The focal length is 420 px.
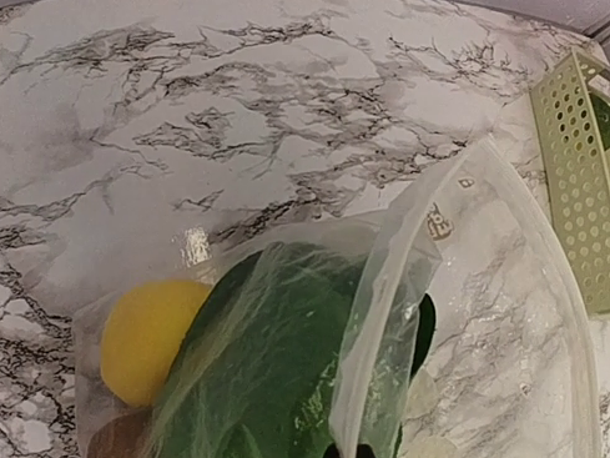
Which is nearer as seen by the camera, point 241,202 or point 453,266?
point 241,202

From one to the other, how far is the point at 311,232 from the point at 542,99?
1.035ft

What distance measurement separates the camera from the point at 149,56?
298 mm

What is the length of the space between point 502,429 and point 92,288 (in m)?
0.333

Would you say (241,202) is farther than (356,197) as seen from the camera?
No

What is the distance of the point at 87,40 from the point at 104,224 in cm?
15.6

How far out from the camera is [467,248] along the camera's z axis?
12.97 inches

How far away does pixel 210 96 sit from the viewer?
30.4cm

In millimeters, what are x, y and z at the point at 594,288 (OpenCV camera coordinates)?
(256, 52, 310)

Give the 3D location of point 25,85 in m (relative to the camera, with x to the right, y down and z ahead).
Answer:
(-0.214, -0.109, 0.262)

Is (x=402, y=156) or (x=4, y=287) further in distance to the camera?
(x=402, y=156)

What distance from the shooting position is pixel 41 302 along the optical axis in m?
0.230

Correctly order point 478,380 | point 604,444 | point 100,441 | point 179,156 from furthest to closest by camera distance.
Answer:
point 604,444 > point 478,380 > point 179,156 > point 100,441

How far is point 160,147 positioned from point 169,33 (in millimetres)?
106

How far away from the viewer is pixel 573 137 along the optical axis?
1.157 ft

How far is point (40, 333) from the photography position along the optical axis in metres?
0.225

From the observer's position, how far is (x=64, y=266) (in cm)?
24.1

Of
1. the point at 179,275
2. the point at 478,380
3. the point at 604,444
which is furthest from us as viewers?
the point at 604,444

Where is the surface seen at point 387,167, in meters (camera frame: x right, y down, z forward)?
(0.066, -0.049, 0.332)

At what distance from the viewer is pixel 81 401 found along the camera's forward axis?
221 millimetres

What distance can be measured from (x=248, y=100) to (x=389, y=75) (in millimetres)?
136

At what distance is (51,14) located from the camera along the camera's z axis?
28.2cm

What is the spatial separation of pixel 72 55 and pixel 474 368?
404 millimetres
